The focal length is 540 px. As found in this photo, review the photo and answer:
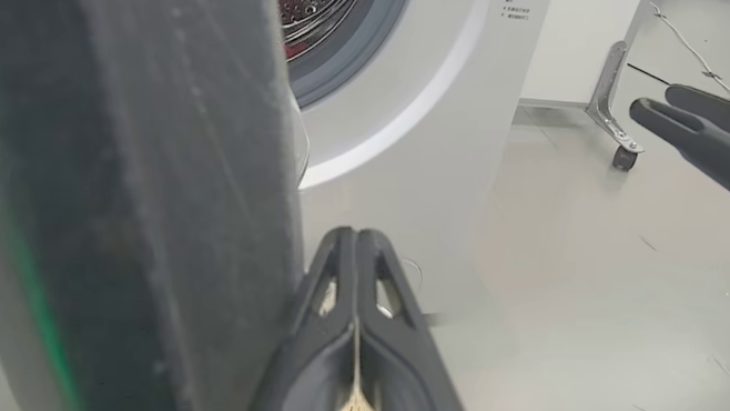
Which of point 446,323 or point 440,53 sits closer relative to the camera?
point 440,53

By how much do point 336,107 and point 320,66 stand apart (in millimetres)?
45

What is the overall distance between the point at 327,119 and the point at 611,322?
546 millimetres

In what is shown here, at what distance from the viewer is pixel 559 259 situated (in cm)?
88.9

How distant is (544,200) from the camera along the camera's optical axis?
102.5 cm

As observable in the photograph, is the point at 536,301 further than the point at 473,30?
Yes

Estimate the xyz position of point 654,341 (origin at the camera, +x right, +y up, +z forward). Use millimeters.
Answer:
(416, -197, 772)

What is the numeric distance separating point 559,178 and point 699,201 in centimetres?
29.9

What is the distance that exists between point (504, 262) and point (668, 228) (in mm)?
384

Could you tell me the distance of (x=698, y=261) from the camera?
3.083ft

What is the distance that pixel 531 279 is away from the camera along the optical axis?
2.751ft

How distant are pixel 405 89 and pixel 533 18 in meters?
0.130

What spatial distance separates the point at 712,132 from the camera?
0.779 ft

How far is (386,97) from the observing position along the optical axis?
0.510 metres

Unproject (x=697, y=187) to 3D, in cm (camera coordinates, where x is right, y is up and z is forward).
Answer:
(72.0, 3.9, 115.2)

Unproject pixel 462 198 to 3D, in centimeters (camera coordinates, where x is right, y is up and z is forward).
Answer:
(10.7, 0.7, 59.0)

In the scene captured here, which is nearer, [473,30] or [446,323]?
[473,30]

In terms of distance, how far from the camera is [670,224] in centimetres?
101.9

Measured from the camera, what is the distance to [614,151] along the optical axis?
1.227 meters

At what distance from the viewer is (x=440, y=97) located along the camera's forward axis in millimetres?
503

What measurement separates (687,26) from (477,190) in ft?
6.998
